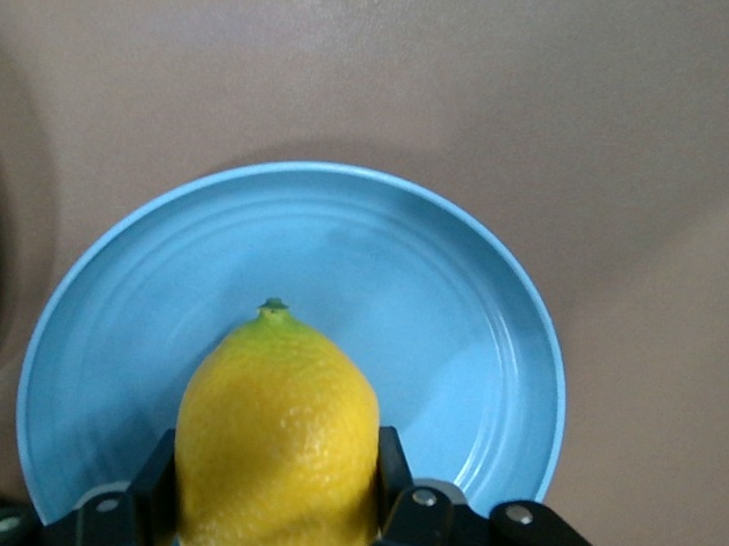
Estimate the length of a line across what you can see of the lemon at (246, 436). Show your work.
Actual span ~ 5.1 cm
Endpoints: (177, 436), (376, 436)
Span in pixels = 376 - 177 = 199 px
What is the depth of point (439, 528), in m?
0.102
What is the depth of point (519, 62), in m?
0.184
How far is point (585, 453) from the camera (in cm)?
22.6
